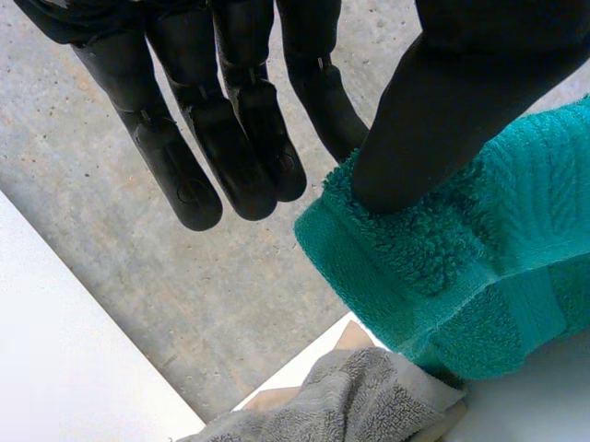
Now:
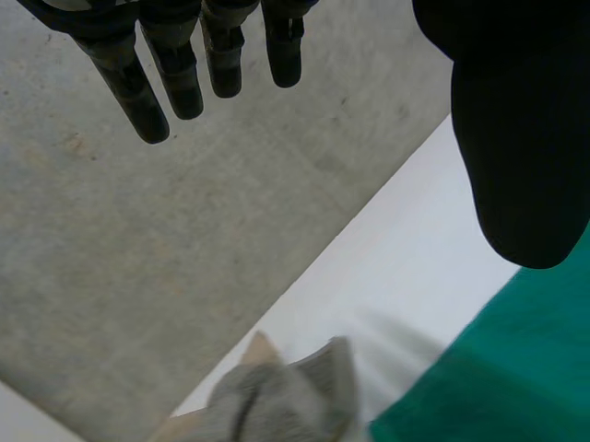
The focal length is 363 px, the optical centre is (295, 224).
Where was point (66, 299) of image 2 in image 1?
[178, 268]
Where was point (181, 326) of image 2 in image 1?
[273, 307]
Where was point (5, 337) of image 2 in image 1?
[129, 294]
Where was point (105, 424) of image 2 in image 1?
[199, 386]
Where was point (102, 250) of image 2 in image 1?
[212, 227]
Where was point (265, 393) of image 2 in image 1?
[373, 377]
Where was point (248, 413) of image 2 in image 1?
[356, 392]
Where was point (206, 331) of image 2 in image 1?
[297, 315]
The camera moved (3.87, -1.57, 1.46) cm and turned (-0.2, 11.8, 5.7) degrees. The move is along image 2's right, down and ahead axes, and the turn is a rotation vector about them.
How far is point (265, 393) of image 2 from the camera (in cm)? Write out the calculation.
Same point in image 1: (373, 377)
Lens distortion: small
Corrected for the turn = (373, 377) rotated by (0.2, -11.8, -5.7) degrees = (311, 367)
Parallax in x = 311 - 265 = 46 px
Pixels from centre = 311 - 295 = 16 px
Depth = (focal length · move right - pixels from centre · move ahead) / parallax = (363 · 3.87 - 16 · 1.46) / 46 = (1404.81 - 23.36) / 46 = 1381.45 / 46 = 30.0 cm
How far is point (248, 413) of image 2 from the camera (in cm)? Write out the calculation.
Same point in image 1: (356, 392)
Lens distortion: small
Corrected for the turn = (356, 392) rotated by (0.2, -11.8, -5.7) degrees = (297, 384)
Parallax in x = 297 - 248 = 49 px
Pixels from centre = 297 - 295 = 2 px
Depth = (focal length · move right - pixels from centre · move ahead) / parallax = (363 · 3.87 - 2 · 1.46) / 49 = (1404.81 - 2.92) / 49 = 1401.89 / 49 = 28.6 cm
